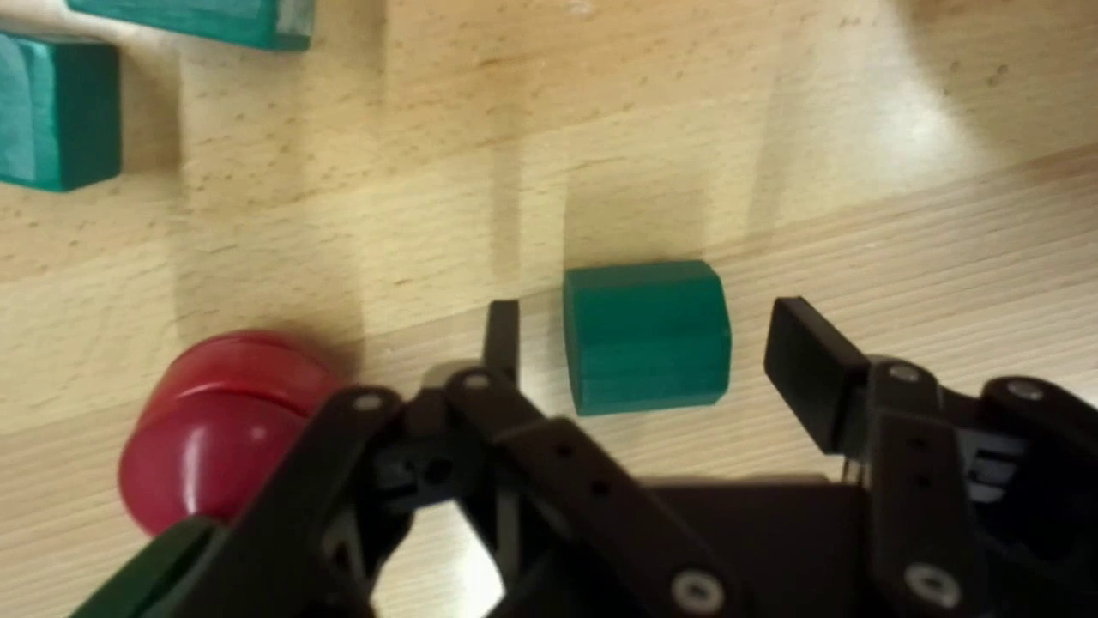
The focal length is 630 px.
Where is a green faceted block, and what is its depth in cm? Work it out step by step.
Pixel: (648, 366)
Endpoints: (641, 263), (654, 409)
Apparent size = sqrt((654 - 641)^2 + (409 - 263)^2) = 147 px
Physical size: about 3.8 cm
Distance from the camera = focal length * physical size / apparent size = 630 * 3.8 / 147 = 16.3 cm
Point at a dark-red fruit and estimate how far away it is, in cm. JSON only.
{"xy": [215, 421], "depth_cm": 13.8}
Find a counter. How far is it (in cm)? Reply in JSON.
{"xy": [412, 196], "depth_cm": 16.8}
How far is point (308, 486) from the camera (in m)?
0.091
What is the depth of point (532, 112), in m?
0.162
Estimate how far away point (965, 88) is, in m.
0.167
